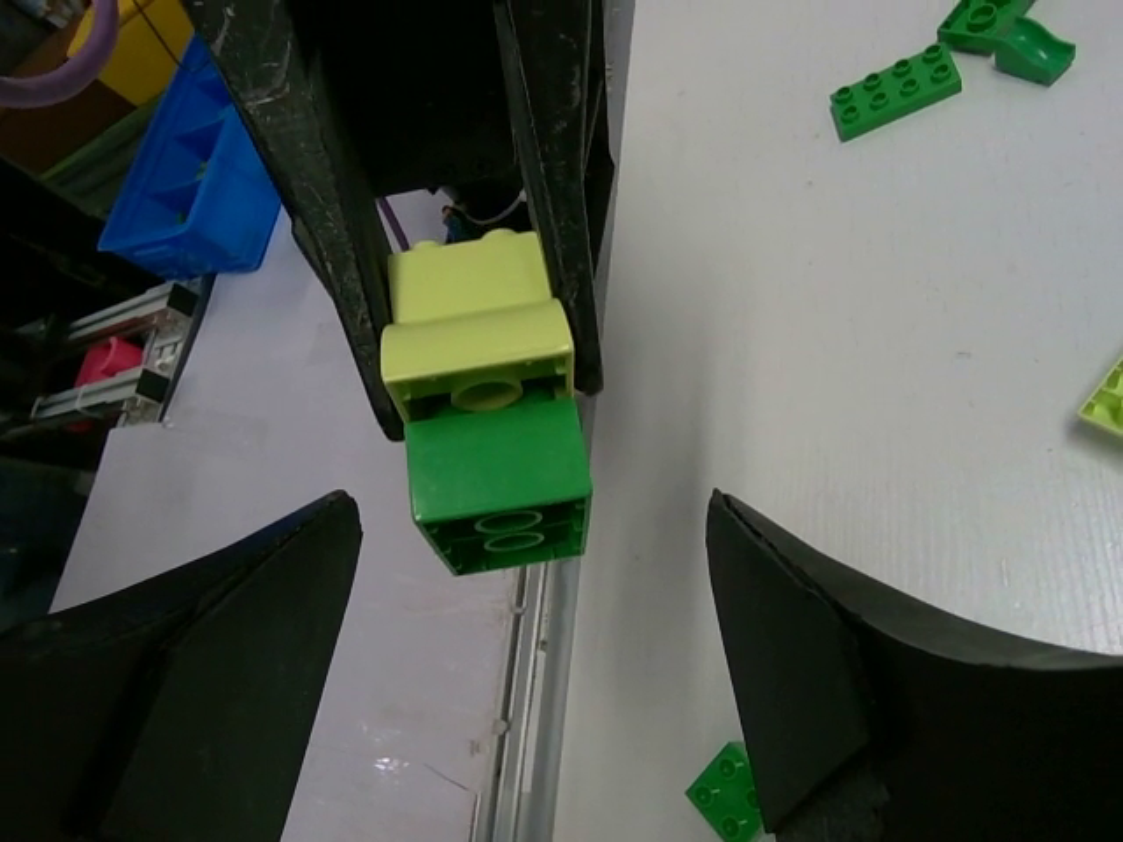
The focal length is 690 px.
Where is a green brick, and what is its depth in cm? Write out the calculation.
Position in the image: (500, 483)
Endpoints: (412, 500), (588, 468)
Size in the image = √((588 - 412)² + (500 - 468)²) = 179 px
True size ≈ 3.1 cm
Distance = focal length × true size / size in the image = 690 × 3.1 / 179 = 11.9 cm
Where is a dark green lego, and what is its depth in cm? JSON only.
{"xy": [976, 25], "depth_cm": 37.3}
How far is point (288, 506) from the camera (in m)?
0.57
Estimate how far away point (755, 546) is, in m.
0.11
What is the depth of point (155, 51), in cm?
343.0
